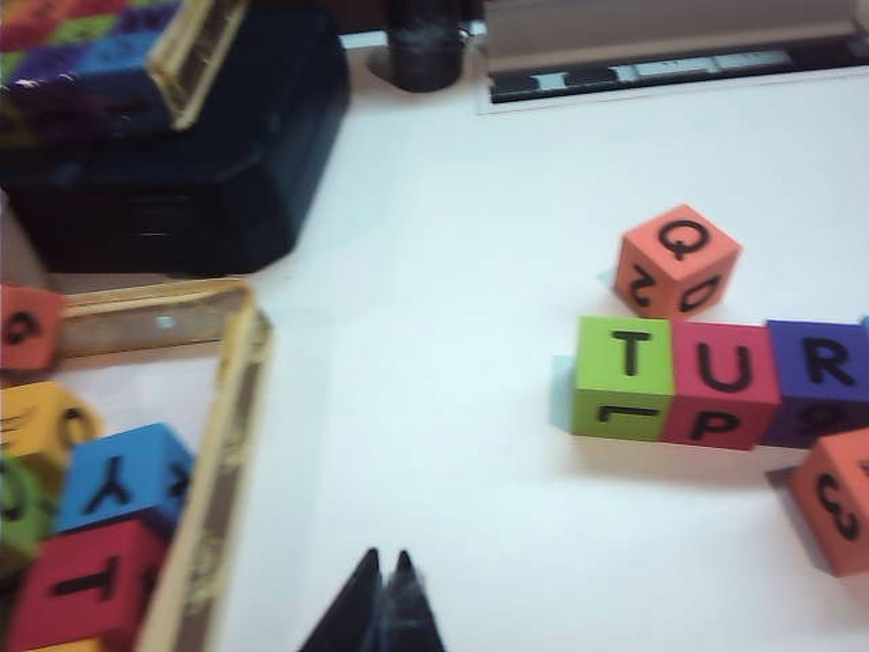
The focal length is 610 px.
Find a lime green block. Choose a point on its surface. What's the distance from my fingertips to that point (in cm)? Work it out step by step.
Where the fingertips would meet: at (385, 574), depth ≈ 9.5 cm
Lime green block: at (622, 383), depth ≈ 32.3 cm
Forward = object depth - fingertip depth = 32.3 - 9.5 = 22.8 cm
Right of the fingertips ≈ 10.2 cm
Down from the fingertips ≈ -0.9 cm
Distance = sqrt(forward^2 + right^2 + down^2) = sqrt(22.8^2 + 10.2^2 + (-0.9)^2) = 25.0 cm
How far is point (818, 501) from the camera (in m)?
0.303
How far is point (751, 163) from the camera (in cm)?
50.0
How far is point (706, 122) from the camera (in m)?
0.541
